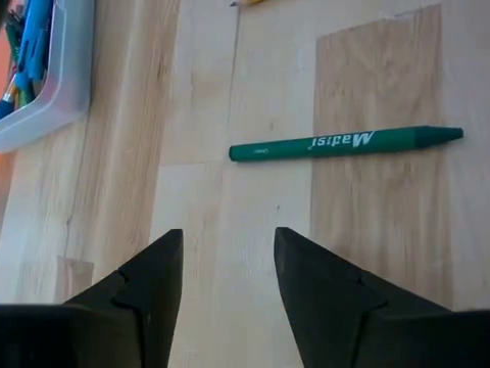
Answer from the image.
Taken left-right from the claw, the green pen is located 4.6 cm right.
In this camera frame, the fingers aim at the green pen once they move up.
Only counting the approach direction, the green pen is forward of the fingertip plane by 2.9 cm.
